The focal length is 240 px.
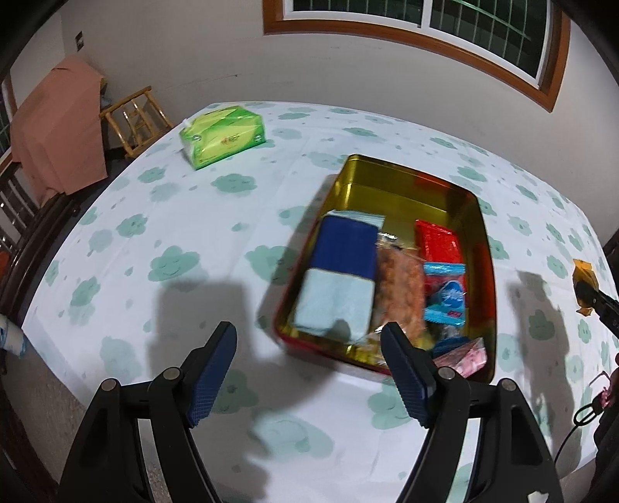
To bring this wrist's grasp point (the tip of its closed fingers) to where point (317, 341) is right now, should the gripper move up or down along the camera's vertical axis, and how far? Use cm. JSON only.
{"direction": "down", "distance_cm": 2.0}

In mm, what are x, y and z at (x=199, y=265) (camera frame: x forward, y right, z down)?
(237, -117, 3)

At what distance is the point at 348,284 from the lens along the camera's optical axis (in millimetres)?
175

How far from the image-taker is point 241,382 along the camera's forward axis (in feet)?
0.566

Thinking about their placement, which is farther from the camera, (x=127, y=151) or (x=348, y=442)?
(x=127, y=151)

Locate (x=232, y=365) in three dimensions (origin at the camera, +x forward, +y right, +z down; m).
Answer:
(0.181, -0.064, 0.086)

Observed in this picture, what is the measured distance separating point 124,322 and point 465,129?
1435mm

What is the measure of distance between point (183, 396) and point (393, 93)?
127.9 centimetres

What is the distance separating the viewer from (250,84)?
100.6 cm

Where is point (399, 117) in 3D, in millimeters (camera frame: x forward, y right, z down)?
(982, 459, -735)

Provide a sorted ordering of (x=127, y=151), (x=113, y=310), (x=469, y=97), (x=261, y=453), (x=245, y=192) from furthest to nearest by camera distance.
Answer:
(x=127, y=151) → (x=469, y=97) → (x=245, y=192) → (x=113, y=310) → (x=261, y=453)

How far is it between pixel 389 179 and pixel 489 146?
46.57 inches

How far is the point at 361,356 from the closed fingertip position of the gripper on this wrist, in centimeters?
5.3

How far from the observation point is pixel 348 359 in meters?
0.141

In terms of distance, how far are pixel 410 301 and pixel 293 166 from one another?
261 mm

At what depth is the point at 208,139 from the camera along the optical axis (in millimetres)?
319

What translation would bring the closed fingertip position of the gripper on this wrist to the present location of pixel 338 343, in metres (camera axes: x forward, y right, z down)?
(0.027, 0.021, 0.020)

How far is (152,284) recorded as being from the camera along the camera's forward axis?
22.2 cm

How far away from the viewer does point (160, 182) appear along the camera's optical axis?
1.074 feet

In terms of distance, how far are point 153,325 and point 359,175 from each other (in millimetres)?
297

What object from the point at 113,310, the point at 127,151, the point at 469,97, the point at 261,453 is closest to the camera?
the point at 261,453

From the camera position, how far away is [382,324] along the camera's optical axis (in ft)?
0.522

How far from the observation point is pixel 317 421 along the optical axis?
0.156 meters

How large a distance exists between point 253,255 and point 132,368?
17.6cm

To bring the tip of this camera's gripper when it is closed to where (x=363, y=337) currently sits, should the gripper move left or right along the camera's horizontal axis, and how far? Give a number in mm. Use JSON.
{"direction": "right", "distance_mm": 38}

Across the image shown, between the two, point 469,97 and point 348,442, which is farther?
point 469,97

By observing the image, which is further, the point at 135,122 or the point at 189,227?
the point at 135,122
